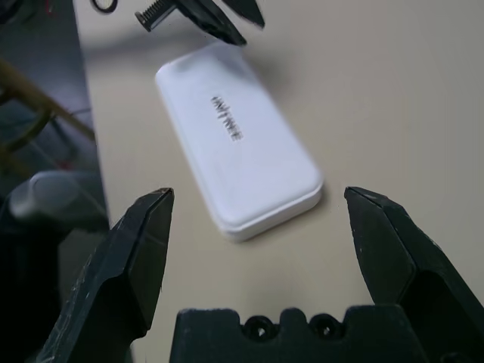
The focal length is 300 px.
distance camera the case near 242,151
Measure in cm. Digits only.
26.0
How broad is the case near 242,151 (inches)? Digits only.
3.7
